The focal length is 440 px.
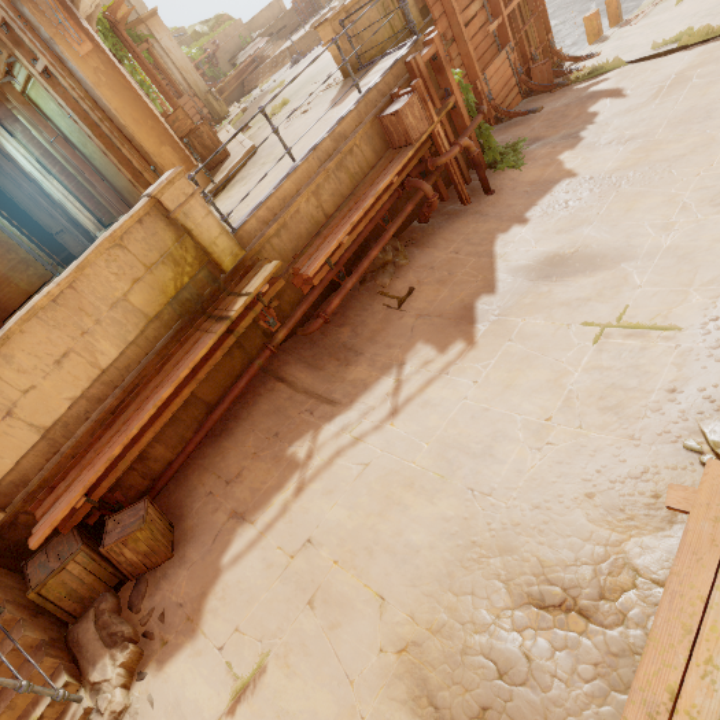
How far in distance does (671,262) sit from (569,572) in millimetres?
4645

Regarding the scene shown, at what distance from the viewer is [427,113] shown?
8292 mm

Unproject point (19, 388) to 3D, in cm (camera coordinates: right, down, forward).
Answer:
(-418, 36, 514)

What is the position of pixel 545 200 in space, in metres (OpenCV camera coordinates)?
(3.49, -3.02, 8.68)

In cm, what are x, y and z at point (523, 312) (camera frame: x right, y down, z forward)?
(237, -69, 662)

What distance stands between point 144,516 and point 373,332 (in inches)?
173

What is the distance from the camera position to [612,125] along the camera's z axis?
1007cm

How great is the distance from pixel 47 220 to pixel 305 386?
12.2m

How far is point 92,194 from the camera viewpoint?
11.5 m

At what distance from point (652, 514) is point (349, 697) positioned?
2954 millimetres

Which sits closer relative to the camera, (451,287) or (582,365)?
(582,365)

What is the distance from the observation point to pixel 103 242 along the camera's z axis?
5548 mm

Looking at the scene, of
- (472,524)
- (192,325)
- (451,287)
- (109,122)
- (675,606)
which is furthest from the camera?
(109,122)

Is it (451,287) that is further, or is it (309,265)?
(451,287)

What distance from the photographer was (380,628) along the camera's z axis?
3.92 meters

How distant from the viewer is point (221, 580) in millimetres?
4764

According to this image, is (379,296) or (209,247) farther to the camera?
(379,296)

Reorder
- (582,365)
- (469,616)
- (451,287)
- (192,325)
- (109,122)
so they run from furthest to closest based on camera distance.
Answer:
(109,122)
(451,287)
(192,325)
(582,365)
(469,616)

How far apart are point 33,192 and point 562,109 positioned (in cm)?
1503

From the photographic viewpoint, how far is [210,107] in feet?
65.3

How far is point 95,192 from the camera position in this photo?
1155 centimetres

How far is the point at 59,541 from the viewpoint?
5.19m

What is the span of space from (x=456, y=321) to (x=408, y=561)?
3.88 meters
